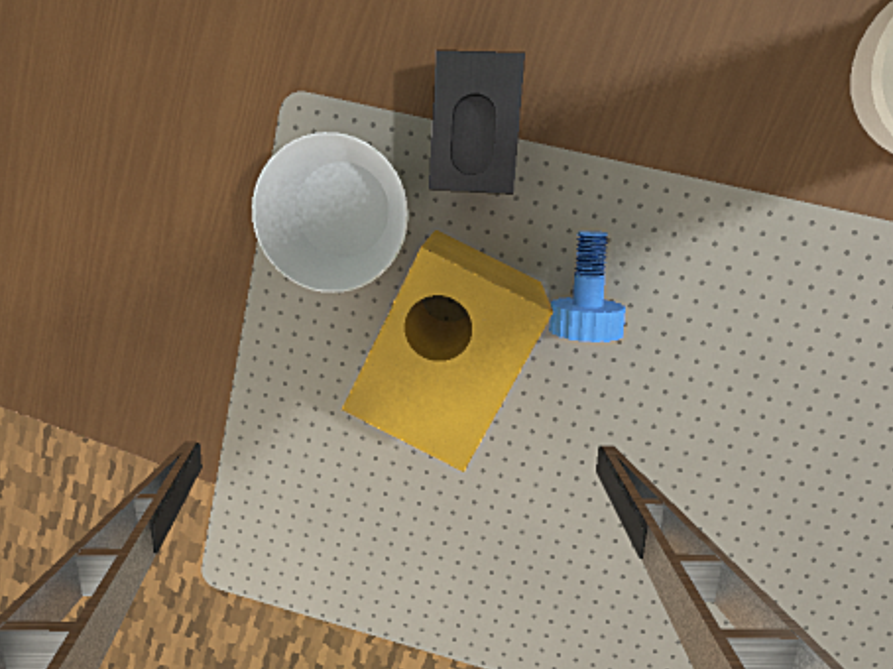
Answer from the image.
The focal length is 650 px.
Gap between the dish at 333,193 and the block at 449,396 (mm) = 11
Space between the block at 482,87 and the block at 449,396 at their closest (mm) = 24
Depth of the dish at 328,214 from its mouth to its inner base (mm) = 32
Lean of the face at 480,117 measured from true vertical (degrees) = 90
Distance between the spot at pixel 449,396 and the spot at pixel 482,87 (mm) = 149
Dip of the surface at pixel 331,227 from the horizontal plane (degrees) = 0
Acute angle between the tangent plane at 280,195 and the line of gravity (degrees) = 26
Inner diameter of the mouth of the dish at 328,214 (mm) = 82
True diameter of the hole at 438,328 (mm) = 32
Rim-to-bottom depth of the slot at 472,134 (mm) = 13
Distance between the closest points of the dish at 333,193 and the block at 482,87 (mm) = 12
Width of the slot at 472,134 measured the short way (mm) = 21
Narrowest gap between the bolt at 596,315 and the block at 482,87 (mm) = 40
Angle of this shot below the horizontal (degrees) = 75
